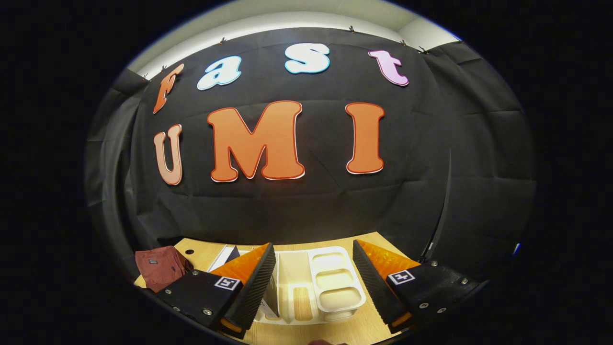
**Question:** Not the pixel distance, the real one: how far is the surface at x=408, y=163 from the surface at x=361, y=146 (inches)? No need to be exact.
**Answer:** ~10 inches

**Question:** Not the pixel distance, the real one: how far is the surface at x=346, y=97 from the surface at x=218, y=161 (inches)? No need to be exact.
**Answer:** ~22 inches

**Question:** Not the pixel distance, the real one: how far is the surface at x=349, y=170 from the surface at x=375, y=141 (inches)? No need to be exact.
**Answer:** ~6 inches

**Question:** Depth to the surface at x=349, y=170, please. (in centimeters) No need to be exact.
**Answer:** ~55 centimeters

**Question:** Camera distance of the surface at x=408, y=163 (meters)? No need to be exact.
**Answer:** ~0.57 meters

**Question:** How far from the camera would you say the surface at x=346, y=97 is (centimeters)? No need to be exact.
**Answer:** ~49 centimeters

